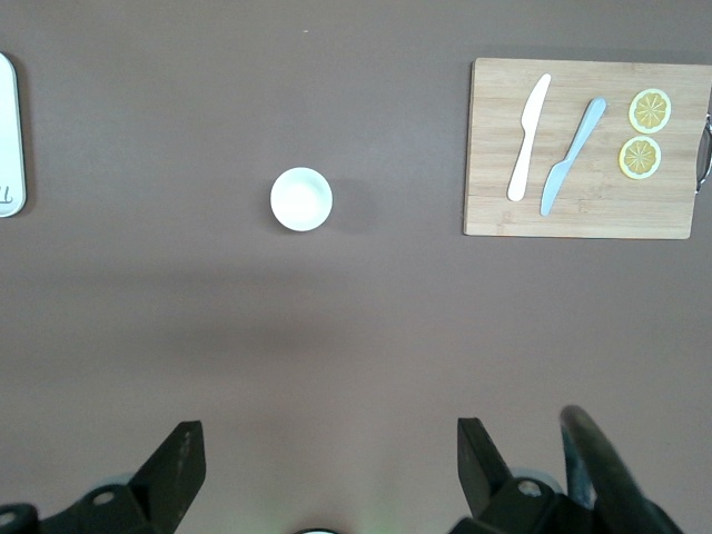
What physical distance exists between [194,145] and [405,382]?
0.457 meters

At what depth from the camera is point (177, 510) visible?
0.127m

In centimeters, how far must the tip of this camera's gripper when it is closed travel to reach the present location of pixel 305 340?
47.9

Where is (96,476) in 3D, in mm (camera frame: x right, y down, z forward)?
(-407, 322, 660)

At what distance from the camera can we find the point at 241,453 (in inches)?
25.95

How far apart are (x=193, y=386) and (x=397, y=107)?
50.3cm

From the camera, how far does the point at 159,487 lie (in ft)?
0.381

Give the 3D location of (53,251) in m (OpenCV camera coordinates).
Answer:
(-0.435, -0.024, 0.608)

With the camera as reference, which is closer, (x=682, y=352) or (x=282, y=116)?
(x=282, y=116)

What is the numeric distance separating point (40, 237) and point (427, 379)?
0.596 m

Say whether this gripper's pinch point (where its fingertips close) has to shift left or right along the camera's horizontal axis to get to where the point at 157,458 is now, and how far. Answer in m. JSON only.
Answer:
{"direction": "left", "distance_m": 0.047}

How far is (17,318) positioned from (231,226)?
345 millimetres

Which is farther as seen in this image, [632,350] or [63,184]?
[632,350]

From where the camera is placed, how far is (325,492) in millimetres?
672

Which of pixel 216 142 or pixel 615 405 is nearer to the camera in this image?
pixel 216 142

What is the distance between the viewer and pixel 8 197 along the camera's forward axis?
0.592m

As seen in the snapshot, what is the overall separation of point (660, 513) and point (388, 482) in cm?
64.3

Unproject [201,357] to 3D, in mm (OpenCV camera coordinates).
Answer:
(-232, 132, 636)

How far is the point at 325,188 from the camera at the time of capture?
0.537 m

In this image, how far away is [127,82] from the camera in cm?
57.7

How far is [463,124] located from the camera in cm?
59.5

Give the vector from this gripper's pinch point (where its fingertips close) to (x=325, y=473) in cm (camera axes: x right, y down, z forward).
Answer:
(-4.1, 25.9, 50.4)

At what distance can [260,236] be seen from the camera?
2.011 ft

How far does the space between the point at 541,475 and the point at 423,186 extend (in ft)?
1.566

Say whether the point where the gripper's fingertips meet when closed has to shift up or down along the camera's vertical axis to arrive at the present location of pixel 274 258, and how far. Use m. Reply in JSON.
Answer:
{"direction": "up", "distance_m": 0.074}
